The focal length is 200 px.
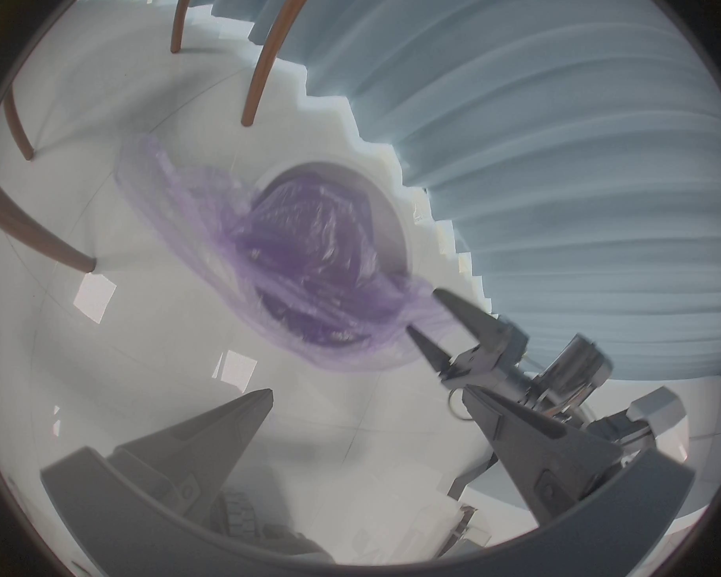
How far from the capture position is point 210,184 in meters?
0.31

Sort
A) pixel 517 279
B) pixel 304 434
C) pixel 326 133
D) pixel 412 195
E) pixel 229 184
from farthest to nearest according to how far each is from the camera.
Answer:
pixel 517 279
pixel 412 195
pixel 326 133
pixel 304 434
pixel 229 184

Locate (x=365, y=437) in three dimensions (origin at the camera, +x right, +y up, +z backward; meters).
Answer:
(0.013, -0.435, -0.516)

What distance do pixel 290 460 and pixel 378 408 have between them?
0.28m

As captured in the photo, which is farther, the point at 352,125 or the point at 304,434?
the point at 352,125

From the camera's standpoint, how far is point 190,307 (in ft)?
0.97

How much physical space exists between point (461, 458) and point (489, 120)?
66.43 inches

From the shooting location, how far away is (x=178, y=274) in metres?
0.28

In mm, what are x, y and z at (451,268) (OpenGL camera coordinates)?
(390, 86, -833)

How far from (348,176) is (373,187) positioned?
1.42 inches

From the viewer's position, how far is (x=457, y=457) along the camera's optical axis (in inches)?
37.58

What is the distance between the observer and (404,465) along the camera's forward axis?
63.3cm

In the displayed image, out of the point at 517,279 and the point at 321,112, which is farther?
the point at 517,279

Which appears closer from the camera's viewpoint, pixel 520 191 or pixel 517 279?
pixel 520 191

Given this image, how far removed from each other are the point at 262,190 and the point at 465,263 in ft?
3.18

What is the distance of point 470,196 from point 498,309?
2.739ft

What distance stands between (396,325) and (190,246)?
1.226 feet

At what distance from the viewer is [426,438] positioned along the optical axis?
72.3cm

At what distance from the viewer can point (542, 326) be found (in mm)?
1000

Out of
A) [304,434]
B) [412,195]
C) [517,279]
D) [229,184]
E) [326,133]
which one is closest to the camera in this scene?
[229,184]

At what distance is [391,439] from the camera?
0.59 metres

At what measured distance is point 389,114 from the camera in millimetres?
418

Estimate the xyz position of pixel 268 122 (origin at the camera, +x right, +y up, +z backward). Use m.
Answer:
(-0.216, 0.390, -0.374)
